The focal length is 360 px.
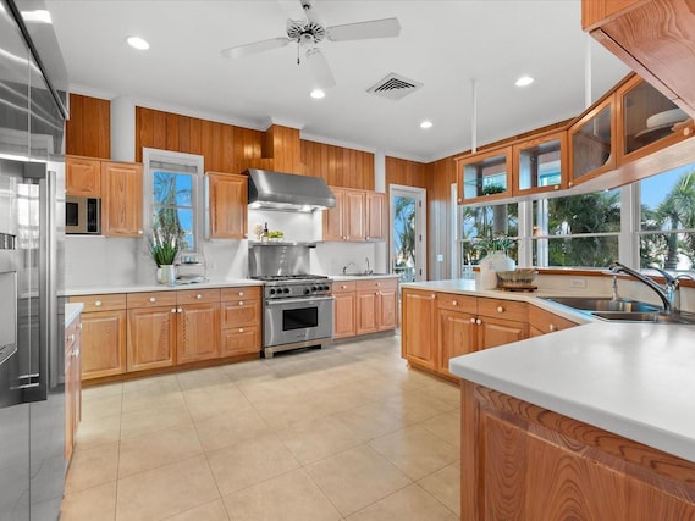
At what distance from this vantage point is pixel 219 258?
4.44m

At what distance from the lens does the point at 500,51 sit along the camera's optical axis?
3.10 m

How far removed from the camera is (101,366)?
3.28 meters

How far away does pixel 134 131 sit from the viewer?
3.91 m

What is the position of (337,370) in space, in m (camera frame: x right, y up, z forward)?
(-0.10, -1.17, 3.77)

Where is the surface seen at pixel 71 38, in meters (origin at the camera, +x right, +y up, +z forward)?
(-2.22, 1.78, 2.84)

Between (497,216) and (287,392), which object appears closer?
(287,392)

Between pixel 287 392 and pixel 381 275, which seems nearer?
pixel 287 392

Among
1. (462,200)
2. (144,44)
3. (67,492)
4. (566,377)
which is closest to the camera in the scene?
(566,377)

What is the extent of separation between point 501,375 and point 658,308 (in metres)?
1.82

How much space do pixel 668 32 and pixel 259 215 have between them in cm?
446

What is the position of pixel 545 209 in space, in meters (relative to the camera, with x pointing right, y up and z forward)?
(2.55, 0.66, 4.59)

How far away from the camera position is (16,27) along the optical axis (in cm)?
96

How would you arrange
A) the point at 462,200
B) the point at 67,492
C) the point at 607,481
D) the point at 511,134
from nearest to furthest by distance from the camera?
the point at 607,481
the point at 67,492
the point at 462,200
the point at 511,134

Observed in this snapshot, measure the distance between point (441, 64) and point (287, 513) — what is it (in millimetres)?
3619

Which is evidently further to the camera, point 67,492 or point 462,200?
point 462,200

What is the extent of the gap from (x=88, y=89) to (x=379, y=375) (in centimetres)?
419

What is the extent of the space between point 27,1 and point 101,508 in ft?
6.86

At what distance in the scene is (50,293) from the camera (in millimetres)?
1171

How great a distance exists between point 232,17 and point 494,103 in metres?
3.01

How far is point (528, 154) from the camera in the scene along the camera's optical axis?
3.15 meters

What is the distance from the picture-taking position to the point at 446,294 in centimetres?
331

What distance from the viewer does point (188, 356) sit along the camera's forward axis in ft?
12.1
